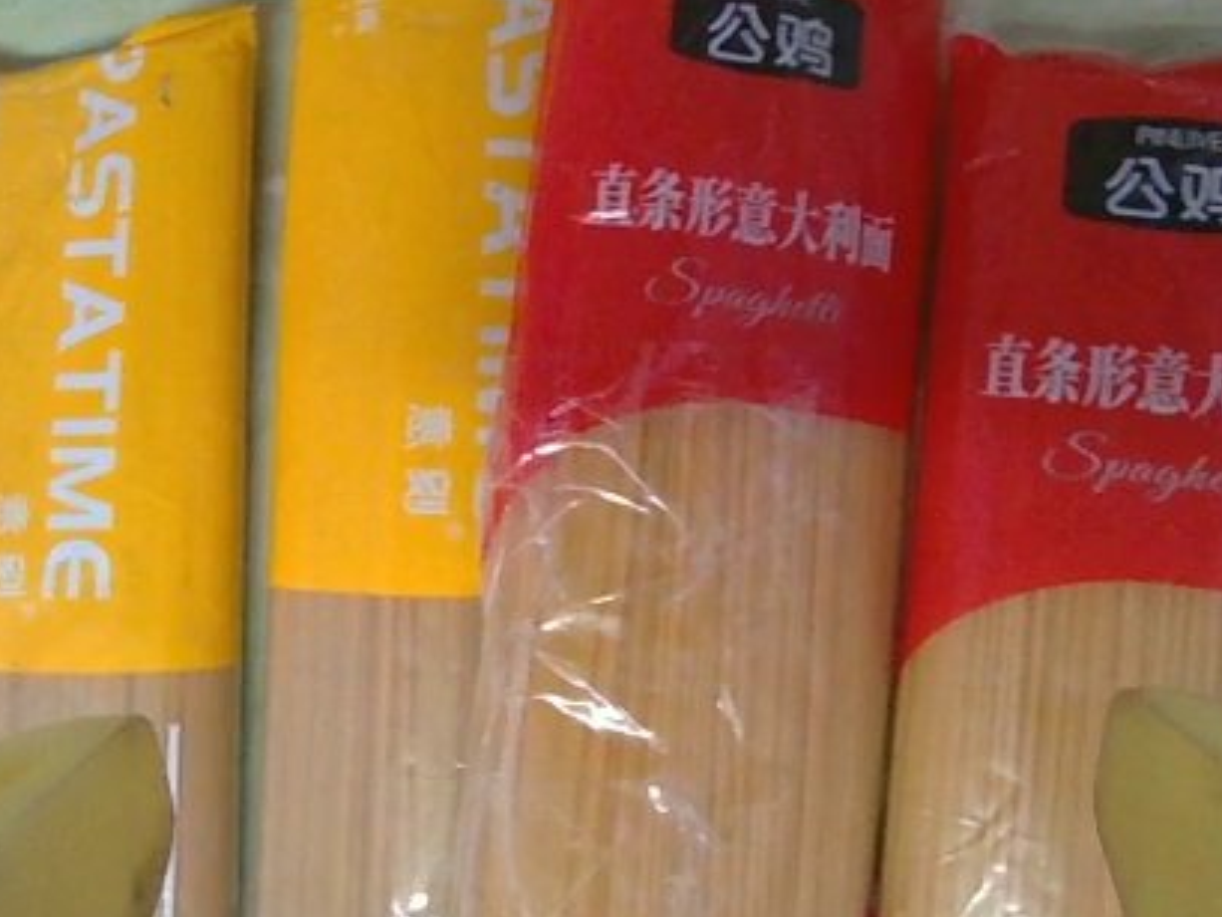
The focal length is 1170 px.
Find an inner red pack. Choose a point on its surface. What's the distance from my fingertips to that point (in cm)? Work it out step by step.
Where the fingertips would meet: pixel (630, 759), depth: about 9.3 cm
Inner red pack: pixel (676, 772), depth: about 19.9 cm
Forward = object depth - fingertip depth = 19.9 - 9.3 = 10.6 cm
Right of the fingertips: about 1.0 cm
Down from the fingertips: about 4.4 cm
Straight-line distance = sqrt(forward^2 + right^2 + down^2) = sqrt(10.6^2 + 1.0^2 + 4.4^2) = 11.5 cm
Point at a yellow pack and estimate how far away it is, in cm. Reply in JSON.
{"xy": [425, 1], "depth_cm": 25.2}
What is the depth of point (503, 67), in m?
0.248
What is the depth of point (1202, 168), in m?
0.213
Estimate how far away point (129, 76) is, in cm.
26.6
